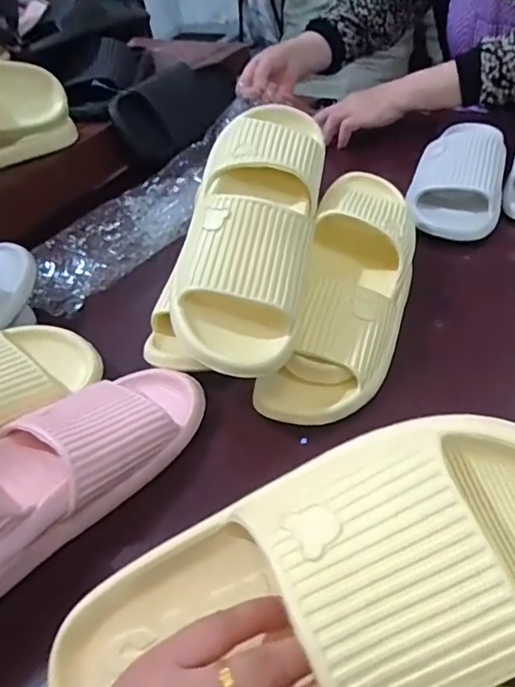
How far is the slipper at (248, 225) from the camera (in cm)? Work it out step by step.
Opposite edges: (269, 105), (223, 374)
Physical size across the line of sight ≈ 23.8 cm
Size in the image = √((269 − 223)² + (374 − 105)²) = 273 px
Focal length ≈ 550 px
Depth = focal length × physical size ÷ size in the image = 550 × 23.8 ÷ 273 = 47.9 cm
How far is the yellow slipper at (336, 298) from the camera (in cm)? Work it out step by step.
Opposite edges: (391, 183), (304, 425)
Physical size across the line of sight ≈ 24.4 cm
Size in the image = √((391 − 304)² + (425 − 183)²) = 257 px
Depth = focal length × physical size ÷ size in the image = 550 × 24.4 ÷ 257 = 52.2 cm
